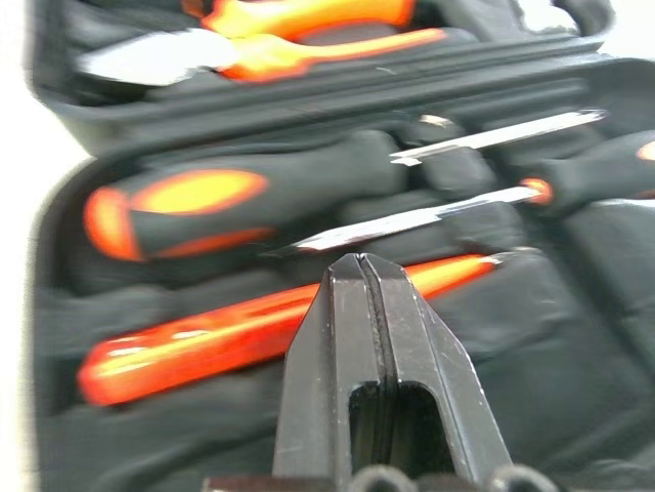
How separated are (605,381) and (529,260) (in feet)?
0.12

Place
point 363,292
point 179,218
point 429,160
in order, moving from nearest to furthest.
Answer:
1. point 363,292
2. point 179,218
3. point 429,160

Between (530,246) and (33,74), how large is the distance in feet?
0.51

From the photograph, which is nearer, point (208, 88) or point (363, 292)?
point (363, 292)

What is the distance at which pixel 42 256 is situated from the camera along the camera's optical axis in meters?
0.09

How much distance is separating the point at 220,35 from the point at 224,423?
130 mm

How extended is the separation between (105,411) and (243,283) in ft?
0.14

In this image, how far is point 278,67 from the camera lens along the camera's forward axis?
137mm

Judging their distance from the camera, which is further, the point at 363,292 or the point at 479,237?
the point at 479,237

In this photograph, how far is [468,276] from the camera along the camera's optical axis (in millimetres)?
111

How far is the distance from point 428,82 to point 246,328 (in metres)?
0.10

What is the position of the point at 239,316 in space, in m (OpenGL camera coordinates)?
(-0.021, -0.016, -0.099)

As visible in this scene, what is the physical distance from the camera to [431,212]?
12.0 cm

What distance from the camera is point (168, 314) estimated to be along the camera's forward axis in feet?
0.32

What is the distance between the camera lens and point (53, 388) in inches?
3.41

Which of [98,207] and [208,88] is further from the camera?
[208,88]

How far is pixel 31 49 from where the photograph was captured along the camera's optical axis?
123mm

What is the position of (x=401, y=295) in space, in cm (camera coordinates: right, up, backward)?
(1.4, -0.9, -7.4)

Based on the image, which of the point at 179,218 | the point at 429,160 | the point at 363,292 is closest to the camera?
the point at 363,292

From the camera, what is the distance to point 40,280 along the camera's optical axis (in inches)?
3.61

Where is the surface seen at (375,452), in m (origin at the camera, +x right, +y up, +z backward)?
(0.008, -0.033, -0.064)

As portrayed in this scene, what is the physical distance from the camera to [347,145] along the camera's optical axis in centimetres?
12.1

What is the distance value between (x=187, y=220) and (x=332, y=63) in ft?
0.26
